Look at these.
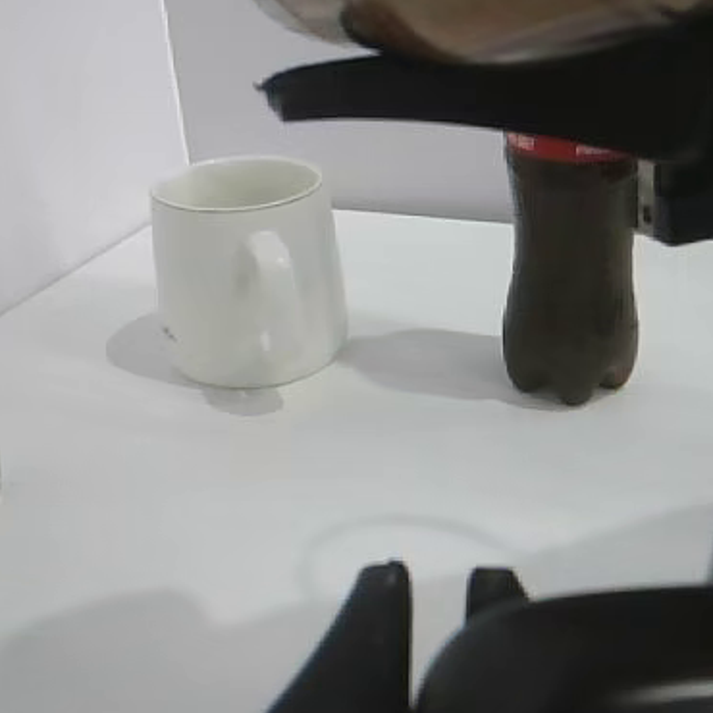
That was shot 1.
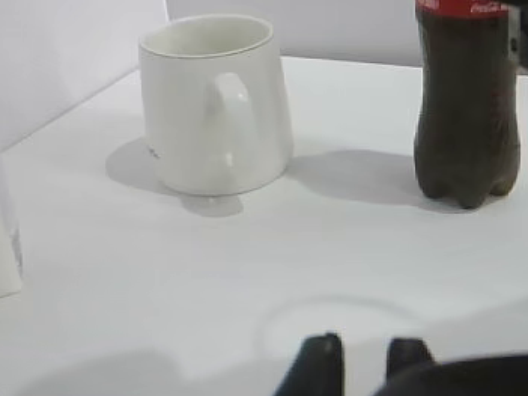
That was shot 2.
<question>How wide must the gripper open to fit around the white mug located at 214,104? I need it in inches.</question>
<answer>For the white mug located at 214,104, the width is 3.4 inches.</answer>
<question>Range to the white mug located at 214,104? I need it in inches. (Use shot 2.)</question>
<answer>Relative to the camera, the white mug located at 214,104 sits at a depth of 16.2 inches.</answer>
